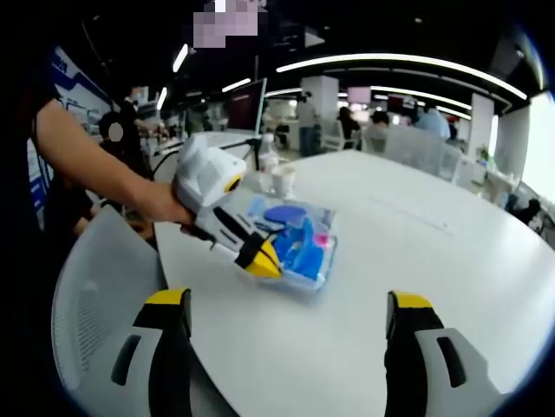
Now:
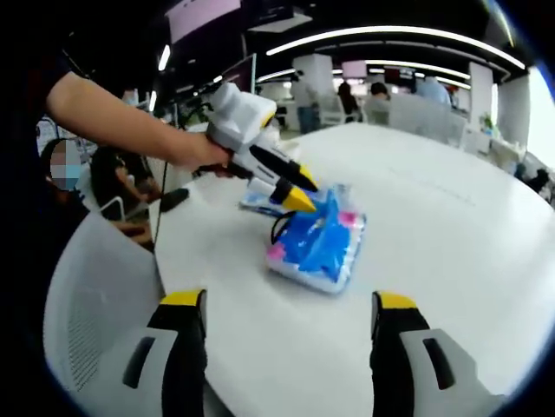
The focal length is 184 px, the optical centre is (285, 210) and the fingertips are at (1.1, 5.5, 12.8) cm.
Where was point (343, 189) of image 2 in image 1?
[329, 213]
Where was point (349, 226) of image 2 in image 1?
[322, 246]
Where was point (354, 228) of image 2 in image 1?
[327, 248]
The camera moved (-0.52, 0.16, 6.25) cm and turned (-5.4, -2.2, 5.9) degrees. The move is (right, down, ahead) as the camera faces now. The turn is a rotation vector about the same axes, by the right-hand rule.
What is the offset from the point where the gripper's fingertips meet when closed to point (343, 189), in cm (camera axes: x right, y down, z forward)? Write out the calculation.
Same point in image 1: (329, 213)
Lens distortion: too large to triangulate
Estimated depth ≈ 34.6 cm
Right of the camera ≈ 11.4 cm
Down from the camera ≈ -4.1 cm
Offset = (right, down, depth) − fingertips = (11.4, -4.1, 34.6) − (1.1, 5.5, 12.8) = (10.3, -9.6, 21.8) cm
If I closed now, would that point be between the fingertips? no
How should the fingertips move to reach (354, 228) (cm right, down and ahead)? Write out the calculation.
Same point in image 1: (327, 248)
Lens distortion: too large to triangulate
Estimated depth ≈ 24.2 cm
Right of the camera ≈ 9.5 cm
Down from the camera ≈ 2.4 cm
Offset = (right, down, depth) − fingertips = (9.5, 2.4, 24.2) − (1.1, 5.5, 12.8) = (8.4, -3.1, 11.4) cm
If I closed now, would that point be between the fingertips? no
